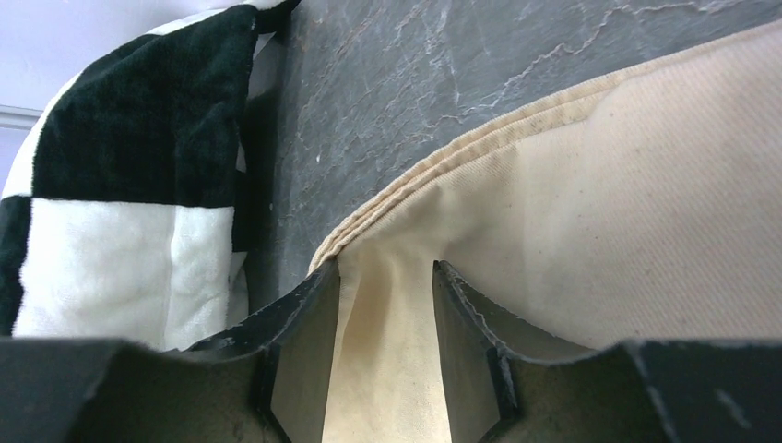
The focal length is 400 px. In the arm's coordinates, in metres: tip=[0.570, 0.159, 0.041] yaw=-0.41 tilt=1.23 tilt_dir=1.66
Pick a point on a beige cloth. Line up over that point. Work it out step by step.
Beige cloth: at (596, 205)
Spot straight below the gripper: (416, 267)
Gap right in the image ≈ 0.071 m
Gap up in the image ≈ 0.017 m
Image right, in the arm's axes = (cos(yaw), sin(yaw)) = (cos(-0.41), sin(-0.41)) = (0.917, -0.399)
Image up, in the arm's axes = (-sin(yaw), cos(yaw)) = (0.399, 0.917)
Move = gap right × image right + gap up × image up = 0.071 × (0.917, -0.399) + 0.017 × (0.399, 0.917) = (0.072, -0.013) m
New position = tip + move = (0.570, 0.159) + (0.072, -0.013) = (0.642, 0.146) m
Length of the move = √(0.072² + (-0.013)²) = 0.073 m
Already lined up (within 0.02 m)? 0.073 ≥ 0.02, so no
